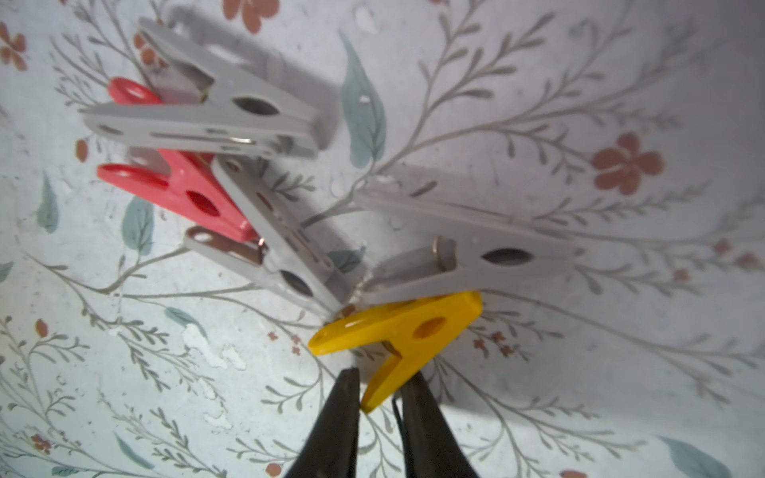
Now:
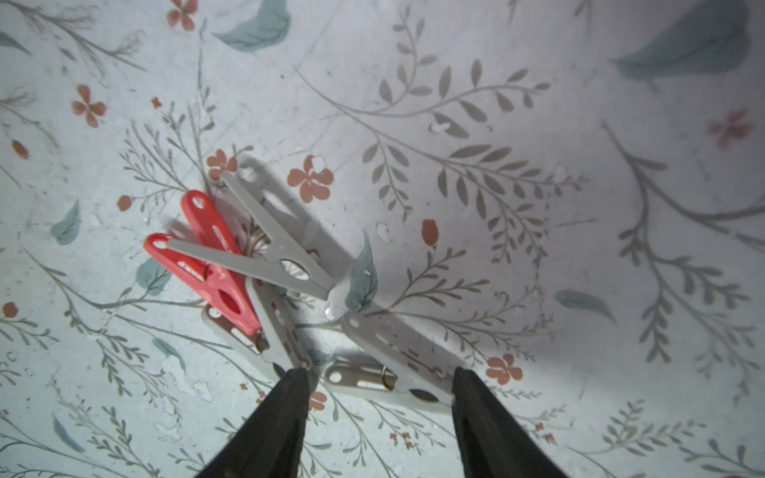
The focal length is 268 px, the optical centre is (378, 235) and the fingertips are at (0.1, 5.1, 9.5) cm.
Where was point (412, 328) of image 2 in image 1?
[456, 159]
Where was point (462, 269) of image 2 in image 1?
[502, 17]
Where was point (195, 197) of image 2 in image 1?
[129, 86]
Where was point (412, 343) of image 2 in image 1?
[462, 183]
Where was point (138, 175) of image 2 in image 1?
[81, 106]
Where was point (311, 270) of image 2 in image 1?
[279, 103]
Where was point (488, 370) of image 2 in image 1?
[597, 178]
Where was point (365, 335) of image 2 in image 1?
[392, 196]
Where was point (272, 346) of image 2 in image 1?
[273, 248]
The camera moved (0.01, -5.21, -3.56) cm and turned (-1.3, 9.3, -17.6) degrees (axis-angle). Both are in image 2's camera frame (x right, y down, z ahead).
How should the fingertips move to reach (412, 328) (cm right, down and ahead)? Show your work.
Same point in image 1: (456, 159)
Lens distortion: small
Without the rotation = (456, 159) rotated by (1.3, -9.3, 17.6) degrees = (431, 175)
Parallax in y = 175 - 328 = -153 px
Pixels from centre = 175 - 235 = -60 px
Depth = (focal length × move down - pixels from centre × move ahead) / parallax = (268 × (-5.21) - (-60) × (-3.56)) / (-153) = (-1396.28 - 213.6) / (-153) = -1609.88 / (-153) = 10.5 cm
Right of the camera ≈ 1.3 cm
Down from the camera ≈ 3.4 cm
From the fingertips = (right, down, depth) - fingertips = (1.3, 3.4, 10.5) - (0.1, 5.1, 9.5) = (1.2, -1.7, 1.0) cm
If I closed now, would that point be between the fingertips? no
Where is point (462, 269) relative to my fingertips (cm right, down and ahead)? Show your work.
Same point in image 1: (502, 17)
Lens distortion: small
Without the rotation = (502, 17) rotated by (1.3, -9.3, 17.6) degrees = (510, 63)
Parallax in y = 63 - 269 = -206 px
Pixels from centre = 63 - 235 = -172 px
Depth = (focal length × move down - pixels from centre × move ahead) / parallax = (268 × (-5.21) - (-172) × (-3.56)) / (-206) = (-1396.28 - 612.32) / (-206) = -2008.6 / (-206) = 9.8 cm
Right of the camera = (x - centre x) × depth / focal length = (462 - 378) × 9.8 / 268 = 3.1 cm
Down from the camera = (y - centre y) × depth / focal length = (269 - 235) × 9.8 / 268 = 1.2 cm
From the fingertips = (right, down, depth) - fingertips = (3.1, 1.2, 9.8) - (0.1, 5.1, 9.5) = (3.0, -3.9, 0.3) cm
If I closed now, would that point be between the fingertips? no
